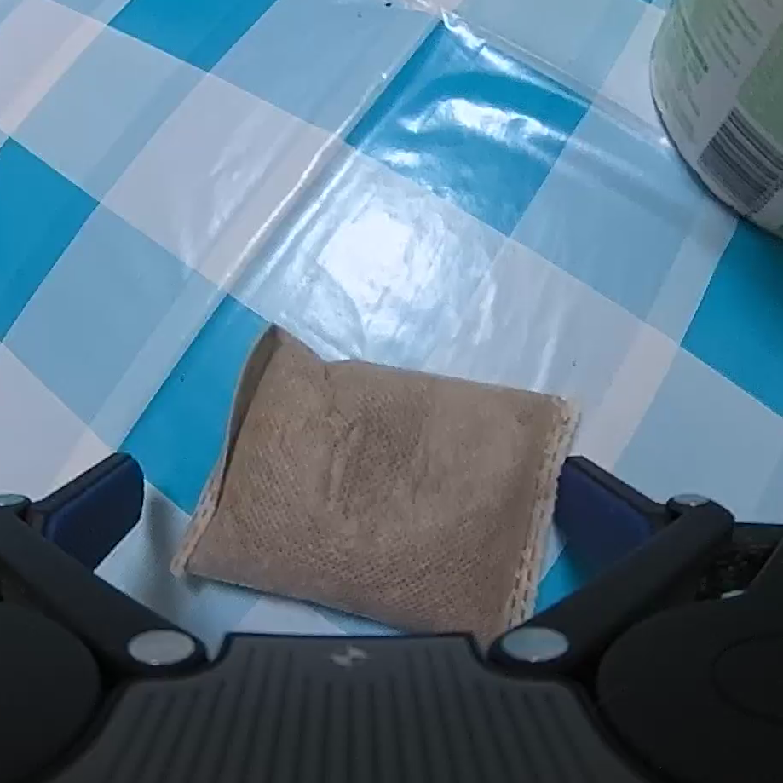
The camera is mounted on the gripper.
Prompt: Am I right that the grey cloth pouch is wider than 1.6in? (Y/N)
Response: Y

